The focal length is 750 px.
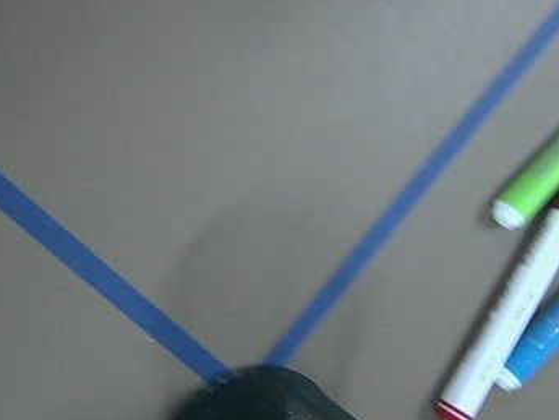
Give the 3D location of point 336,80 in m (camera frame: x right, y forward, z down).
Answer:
(0.024, 0.318, -0.055)

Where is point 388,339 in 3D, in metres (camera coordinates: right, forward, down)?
(0.049, 0.340, 0.058)

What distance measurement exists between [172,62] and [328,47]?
0.067 meters

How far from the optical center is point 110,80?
285mm

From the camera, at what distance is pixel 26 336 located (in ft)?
0.932

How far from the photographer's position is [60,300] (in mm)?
287

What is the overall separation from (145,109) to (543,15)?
0.634 feet

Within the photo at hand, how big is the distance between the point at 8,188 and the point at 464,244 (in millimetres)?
200

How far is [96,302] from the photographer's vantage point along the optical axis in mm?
292

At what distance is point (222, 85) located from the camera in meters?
0.301

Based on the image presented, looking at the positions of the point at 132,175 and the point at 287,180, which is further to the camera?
the point at 287,180

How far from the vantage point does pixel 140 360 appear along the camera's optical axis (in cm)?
30.0

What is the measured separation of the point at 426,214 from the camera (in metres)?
0.340

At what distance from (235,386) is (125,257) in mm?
68

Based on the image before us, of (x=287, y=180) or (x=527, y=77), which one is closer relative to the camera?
(x=287, y=180)

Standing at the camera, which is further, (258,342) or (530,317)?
(530,317)

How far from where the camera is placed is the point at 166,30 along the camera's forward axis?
0.954 ft

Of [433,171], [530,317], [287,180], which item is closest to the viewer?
[287,180]

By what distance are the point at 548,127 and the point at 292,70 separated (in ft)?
0.438

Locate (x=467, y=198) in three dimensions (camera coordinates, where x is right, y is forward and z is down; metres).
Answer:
(0.087, 0.347, -0.005)

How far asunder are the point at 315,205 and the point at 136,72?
92mm

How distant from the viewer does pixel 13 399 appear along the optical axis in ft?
0.934

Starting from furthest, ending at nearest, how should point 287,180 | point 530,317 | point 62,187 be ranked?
point 530,317 → point 287,180 → point 62,187
